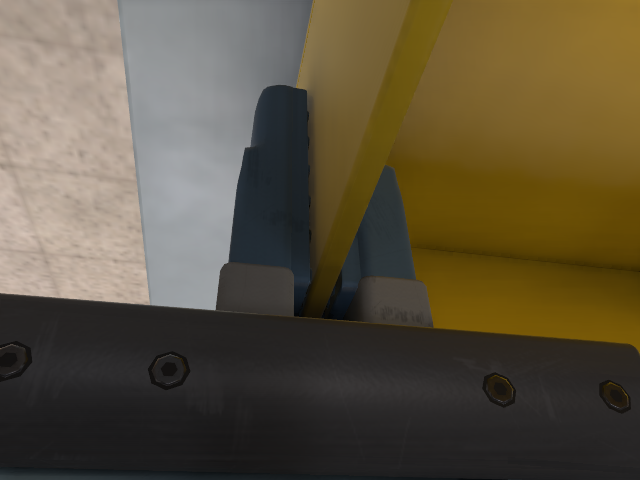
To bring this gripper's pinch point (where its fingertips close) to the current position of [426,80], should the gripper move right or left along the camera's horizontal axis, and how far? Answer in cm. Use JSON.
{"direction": "right", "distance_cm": 3.4}

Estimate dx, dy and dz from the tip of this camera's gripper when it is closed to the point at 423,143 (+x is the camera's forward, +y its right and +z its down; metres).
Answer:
(0.031, 0.037, -0.008)

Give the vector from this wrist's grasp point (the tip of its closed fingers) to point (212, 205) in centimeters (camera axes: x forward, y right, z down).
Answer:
(9.5, -4.3, 0.7)

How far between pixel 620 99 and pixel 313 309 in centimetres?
11.9

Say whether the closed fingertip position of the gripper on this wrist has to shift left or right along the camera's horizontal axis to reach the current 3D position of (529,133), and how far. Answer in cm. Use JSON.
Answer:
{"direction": "right", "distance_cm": 6.9}

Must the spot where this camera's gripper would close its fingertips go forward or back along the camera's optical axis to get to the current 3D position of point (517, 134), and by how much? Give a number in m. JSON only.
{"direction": "forward", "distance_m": 0.029}

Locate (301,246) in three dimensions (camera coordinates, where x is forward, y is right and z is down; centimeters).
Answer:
(8.6, -0.3, 0.1)

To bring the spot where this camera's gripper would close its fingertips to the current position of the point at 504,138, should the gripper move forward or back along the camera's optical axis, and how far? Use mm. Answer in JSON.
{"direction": "forward", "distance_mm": 30}

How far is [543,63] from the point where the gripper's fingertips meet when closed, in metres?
0.071

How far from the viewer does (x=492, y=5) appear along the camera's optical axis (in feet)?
0.413

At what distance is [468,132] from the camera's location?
0.157m

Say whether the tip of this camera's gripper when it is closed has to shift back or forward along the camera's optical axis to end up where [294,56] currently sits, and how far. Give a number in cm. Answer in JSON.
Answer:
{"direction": "forward", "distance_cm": 3.9}

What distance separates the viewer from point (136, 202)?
1.499 metres

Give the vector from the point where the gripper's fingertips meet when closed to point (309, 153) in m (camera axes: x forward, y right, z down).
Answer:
(-0.025, 0.002, 0.005)

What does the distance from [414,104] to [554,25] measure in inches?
1.58

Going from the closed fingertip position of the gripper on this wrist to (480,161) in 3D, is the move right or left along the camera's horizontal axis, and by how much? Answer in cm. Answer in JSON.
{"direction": "right", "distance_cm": 5.7}

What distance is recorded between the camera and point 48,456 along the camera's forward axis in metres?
0.053

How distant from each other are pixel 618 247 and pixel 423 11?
0.643 ft

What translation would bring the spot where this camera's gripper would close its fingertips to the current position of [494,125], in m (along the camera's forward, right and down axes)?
(0.026, 0.057, -0.013)

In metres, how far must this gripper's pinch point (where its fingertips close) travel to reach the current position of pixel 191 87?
0.069
